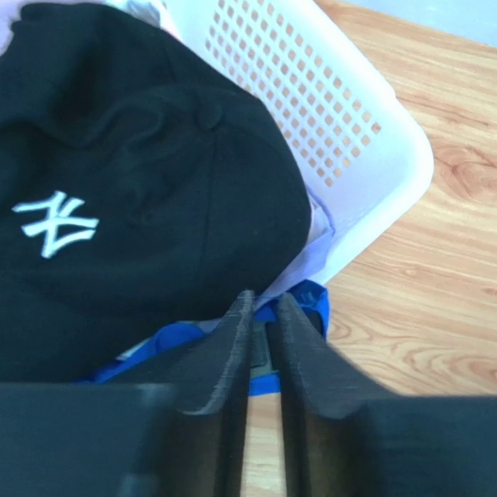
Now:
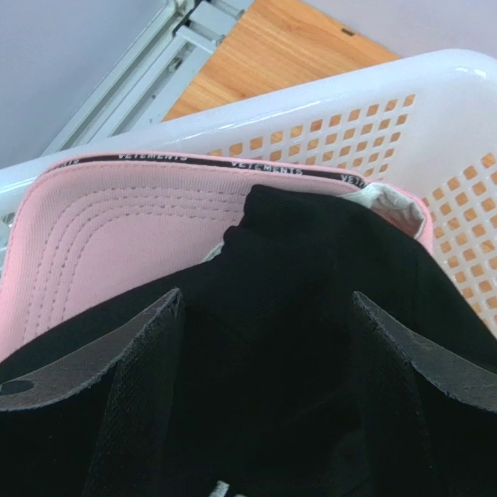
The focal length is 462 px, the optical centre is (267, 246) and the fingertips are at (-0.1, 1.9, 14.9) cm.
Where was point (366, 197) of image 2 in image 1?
[117, 2]
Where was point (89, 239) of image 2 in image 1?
out of view
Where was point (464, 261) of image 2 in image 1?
[235, 62]
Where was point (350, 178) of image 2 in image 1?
out of view
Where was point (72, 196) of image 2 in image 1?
out of view
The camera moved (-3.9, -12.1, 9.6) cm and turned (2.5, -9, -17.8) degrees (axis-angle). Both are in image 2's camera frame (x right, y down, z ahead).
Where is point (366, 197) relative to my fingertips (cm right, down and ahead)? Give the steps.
Match in image 1: (117, 2)
Lens distortion: small
Corrected for the turn = (117, 2) rotated by (-2.5, 9, 17.8) degrees = (269, 11)
Disparity in y = 11 - 197 = -186 px
Pixels from centre = 11 - 246 = -235 px
Depth = (focal length * move down - pixels from centre * move ahead) / disparity = (462 * (-12.1) - (-235) * 9.6) / (-186) = (-5590.2 - (-2256)) / (-186) = -3334.2 / (-186) = 17.9 cm
Right of the camera = (x - centre x) * depth / focal length = (366 - 267) * 17.9 / 462 = 3.8 cm
Down from the camera = (y - centre y) * depth / focal length = (197 - 246) * 17.9 / 462 = -1.9 cm
From the fingertips = (right, down, depth) - fingertips = (3.8, -1.9, 17.9) - (-0.1, 1.9, 14.9) = (3.9, -3.8, 3.0) cm
Would the fingertips close on that exact spot? no
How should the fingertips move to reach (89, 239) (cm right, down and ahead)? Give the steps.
Match in image 1: out of view, so can't triangulate
Estimated depth: about 18.3 cm
Right of the camera = (x - centre x) * depth / focal length = (89 - 267) * 18.3 / 462 = -7.1 cm
Down from the camera = (y - centre y) * depth / focal length = (239 - 246) * 18.3 / 462 = -0.3 cm
From the fingertips = (right, down, depth) - fingertips = (-7.1, -0.3, 18.3) - (-0.1, 1.9, 14.9) = (-7.0, -2.2, 3.4) cm
Would the fingertips close on that exact spot? no
